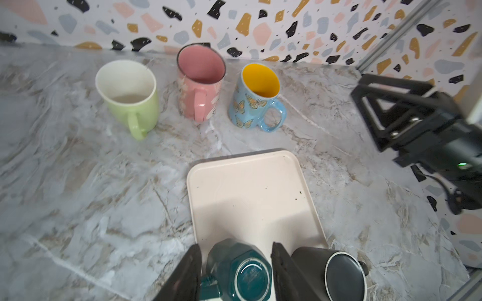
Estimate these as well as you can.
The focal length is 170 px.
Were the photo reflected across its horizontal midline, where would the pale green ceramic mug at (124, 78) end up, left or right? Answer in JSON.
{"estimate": "left"}
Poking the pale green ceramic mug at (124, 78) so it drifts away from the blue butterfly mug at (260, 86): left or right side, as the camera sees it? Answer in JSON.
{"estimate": "right"}
